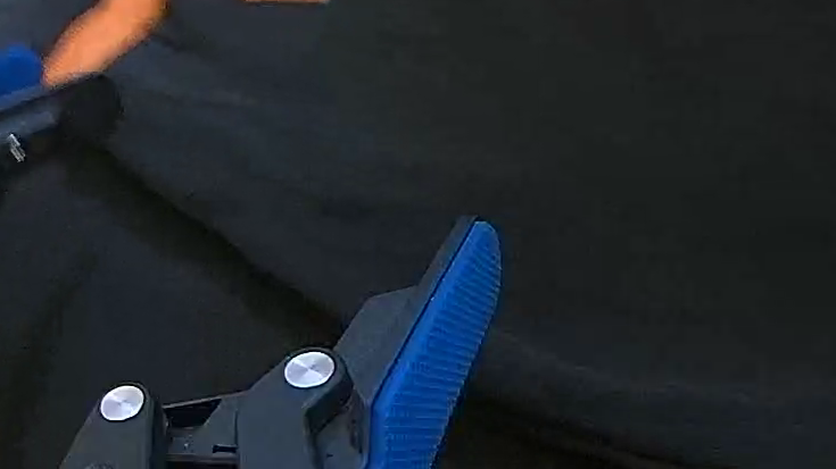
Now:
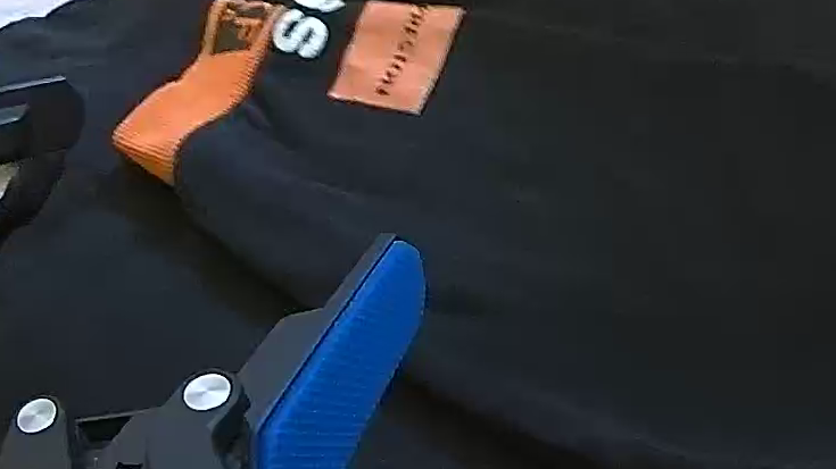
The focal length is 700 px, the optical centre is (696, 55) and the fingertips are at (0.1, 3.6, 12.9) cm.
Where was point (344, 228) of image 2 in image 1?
[253, 142]
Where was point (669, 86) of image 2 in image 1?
out of view
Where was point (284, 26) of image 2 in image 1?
out of view
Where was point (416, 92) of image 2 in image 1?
out of view
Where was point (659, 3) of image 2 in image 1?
out of view
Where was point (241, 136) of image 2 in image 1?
[154, 59]
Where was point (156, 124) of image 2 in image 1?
[74, 62]
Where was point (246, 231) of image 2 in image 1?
[157, 158]
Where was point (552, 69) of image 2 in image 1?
out of view
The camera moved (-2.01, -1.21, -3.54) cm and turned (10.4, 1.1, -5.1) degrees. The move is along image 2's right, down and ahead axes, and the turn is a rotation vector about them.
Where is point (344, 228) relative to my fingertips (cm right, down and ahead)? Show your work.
In image 1: (253, 142)
Lens distortion: too large to triangulate
Depth by eye ≈ 17.8 cm
Right of the camera ≈ -10.1 cm
Down from the camera ≈ 5.0 cm
Offset = (right, down, depth) - fingertips = (-10.1, 5.0, 17.8) - (0.1, 3.6, 12.9) = (-10.2, 1.4, 4.9) cm
Would closing now pinch that exact spot? no
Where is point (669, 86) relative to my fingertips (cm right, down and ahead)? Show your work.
In image 1: out of view, so can't triangulate
Depth by eye ≈ 22.0 cm
Right of the camera = (x - centre x) * depth / focal length = (669 - 696) * 22.0 / 700 = -0.8 cm
Down from the camera = (y - centre y) * depth / focal length = (86 - 55) * 22.0 / 700 = 1.0 cm
Offset = (right, down, depth) - fingertips = (-0.8, 1.0, 22.0) - (0.1, 3.6, 12.9) = (-0.9, -2.6, 9.1) cm
Would closing now pinch that exact spot? no
